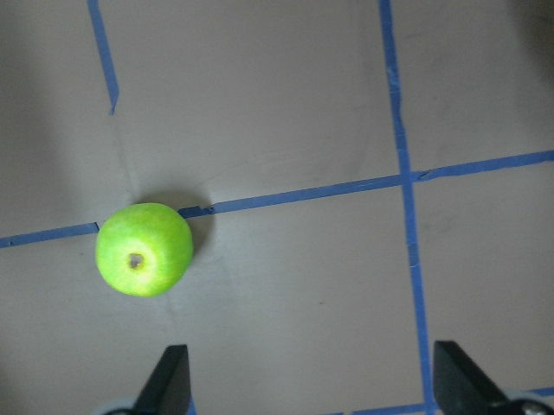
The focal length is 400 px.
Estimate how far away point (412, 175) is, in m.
0.358
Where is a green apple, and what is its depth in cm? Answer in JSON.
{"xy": [144, 239], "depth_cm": 31.9}
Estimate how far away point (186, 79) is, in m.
0.346
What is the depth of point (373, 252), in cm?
37.5
